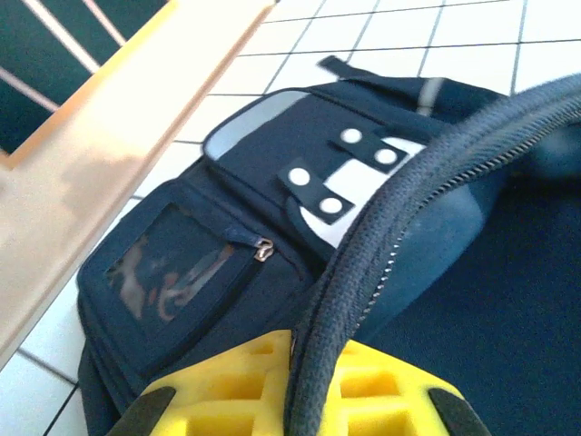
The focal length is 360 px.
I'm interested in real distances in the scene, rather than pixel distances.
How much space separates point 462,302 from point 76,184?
42.9 cm

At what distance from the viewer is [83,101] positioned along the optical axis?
1.386ft

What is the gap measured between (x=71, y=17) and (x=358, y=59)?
348mm

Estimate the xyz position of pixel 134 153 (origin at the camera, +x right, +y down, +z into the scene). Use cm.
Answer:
(-21.1, -9.1, 49.1)

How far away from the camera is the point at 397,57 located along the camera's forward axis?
0.463 m

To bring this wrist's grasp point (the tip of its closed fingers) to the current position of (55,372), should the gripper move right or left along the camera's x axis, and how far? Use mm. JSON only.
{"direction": "left", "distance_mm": 218}

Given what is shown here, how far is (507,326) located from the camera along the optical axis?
0.219 m

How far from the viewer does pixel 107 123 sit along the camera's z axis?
45.2cm

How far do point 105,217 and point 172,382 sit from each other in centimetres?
43.8

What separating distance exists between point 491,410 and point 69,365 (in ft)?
1.133

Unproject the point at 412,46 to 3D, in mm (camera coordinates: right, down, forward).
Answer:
(162, -227, 466)

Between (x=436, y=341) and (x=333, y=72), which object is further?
(x=333, y=72)

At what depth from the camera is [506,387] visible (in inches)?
7.89

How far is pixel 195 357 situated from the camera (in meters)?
0.226

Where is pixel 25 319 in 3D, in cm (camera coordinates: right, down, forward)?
(-28.6, 10.8, 38.7)

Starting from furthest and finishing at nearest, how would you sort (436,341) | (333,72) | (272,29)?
(272,29) > (333,72) > (436,341)

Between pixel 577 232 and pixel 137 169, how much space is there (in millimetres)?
478

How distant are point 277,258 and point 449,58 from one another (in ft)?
1.158

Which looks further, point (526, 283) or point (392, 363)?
point (526, 283)

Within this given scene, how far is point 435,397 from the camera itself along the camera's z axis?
61 mm

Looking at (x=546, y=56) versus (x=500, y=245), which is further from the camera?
(x=546, y=56)

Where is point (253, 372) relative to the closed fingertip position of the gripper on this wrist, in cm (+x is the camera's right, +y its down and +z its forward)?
(-0.8, -0.4, -2.3)

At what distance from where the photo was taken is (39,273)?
0.407m

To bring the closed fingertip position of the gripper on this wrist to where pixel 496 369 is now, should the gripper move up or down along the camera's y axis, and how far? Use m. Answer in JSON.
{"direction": "down", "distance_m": 0.052}

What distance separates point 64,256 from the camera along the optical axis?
1.395ft

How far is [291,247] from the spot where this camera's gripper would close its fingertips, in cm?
15.2

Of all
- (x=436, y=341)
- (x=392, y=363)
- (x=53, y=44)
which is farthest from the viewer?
(x=53, y=44)
